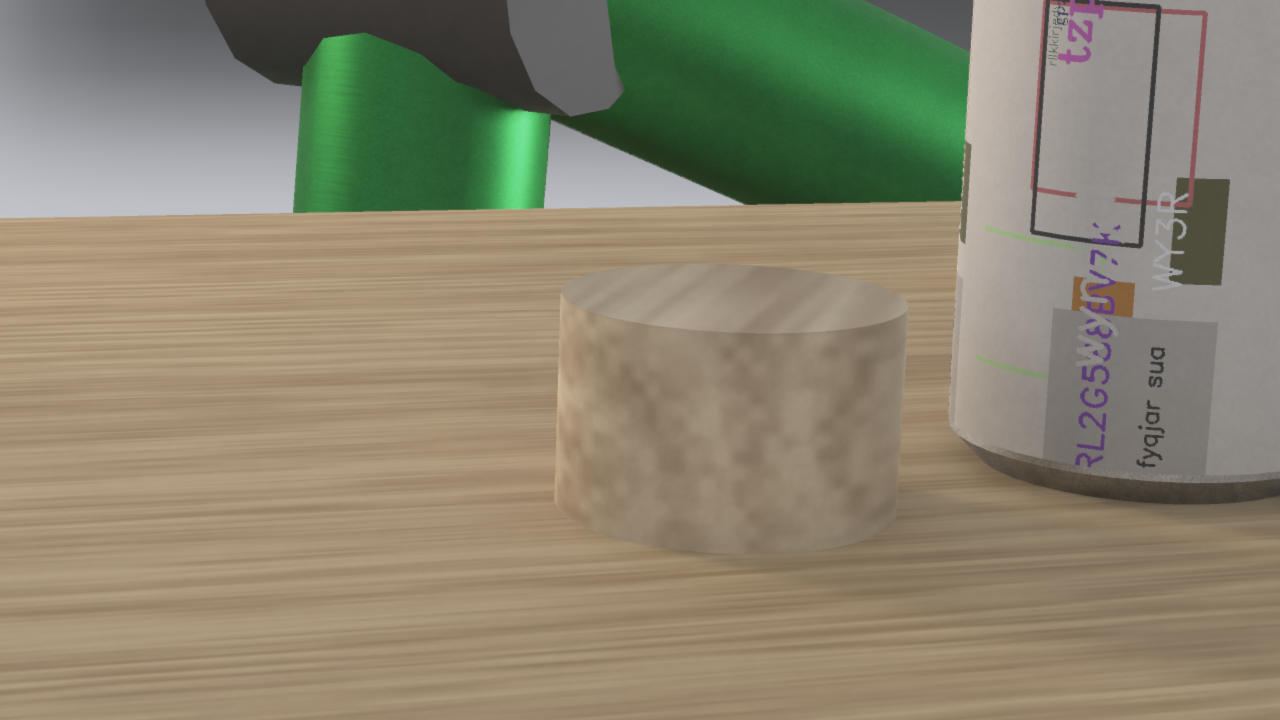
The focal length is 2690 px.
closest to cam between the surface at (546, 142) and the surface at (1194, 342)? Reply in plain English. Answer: I'd say the surface at (1194, 342).
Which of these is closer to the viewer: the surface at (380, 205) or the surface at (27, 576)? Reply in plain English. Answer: The surface at (27, 576) is nearer.
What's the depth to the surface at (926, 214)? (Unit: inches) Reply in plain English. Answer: Depth: 22 inches.
